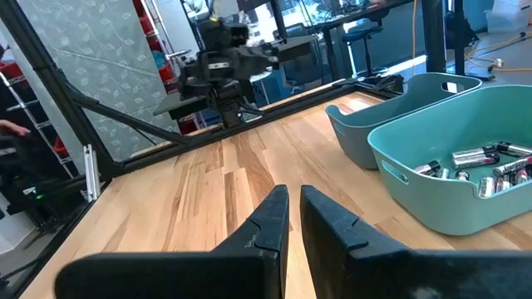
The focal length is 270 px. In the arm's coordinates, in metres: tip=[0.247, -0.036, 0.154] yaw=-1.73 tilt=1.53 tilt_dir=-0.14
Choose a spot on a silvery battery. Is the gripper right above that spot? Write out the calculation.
Silvery battery: at (486, 188)
Where the gripper would land: below the image
Error right in the image ≈ 0.187 m
Error up in the image ≈ 0.158 m
Image right, in the arm's axes = (cos(yaw), sin(yaw)) = (cos(-1.73), sin(-1.73)) = (-0.159, -0.987)
Image up, in the arm's axes = (-sin(yaw), cos(yaw)) = (0.987, -0.159)
Move = error right * image right + error up * image up = 0.187 * (-0.159, -0.987) + 0.158 * (0.987, -0.159) = (0.126, -0.210) m
Target = tip + move = (0.247, -0.036) + (0.126, -0.210) = (0.373, -0.246) m
Distance to move = sqrt(0.126^2 + (-0.210)^2) = 0.245 m
Lined up (within 0.02 m)? 0.245 >= 0.02, so no
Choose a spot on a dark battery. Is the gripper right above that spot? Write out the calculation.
Dark battery: at (509, 149)
Where the gripper would land: below the image
Error right in the image ≈ 0.257 m
Error up in the image ≈ 0.218 m
Image right, in the arm's axes = (cos(yaw), sin(yaw)) = (cos(-1.73), sin(-1.73)) = (-0.159, -0.987)
Image up, in the arm's axes = (-sin(yaw), cos(yaw)) = (0.987, -0.159)
Move = error right * image right + error up * image up = 0.257 * (-0.159, -0.987) + 0.218 * (0.987, -0.159) = (0.174, -0.288) m
Target = tip + move = (0.247, -0.036) + (0.174, -0.288) = (0.421, -0.324) m
Distance to move = sqrt(0.174^2 + (-0.288)^2) = 0.336 m
Lined up (within 0.02 m)? 0.336 >= 0.02, so no
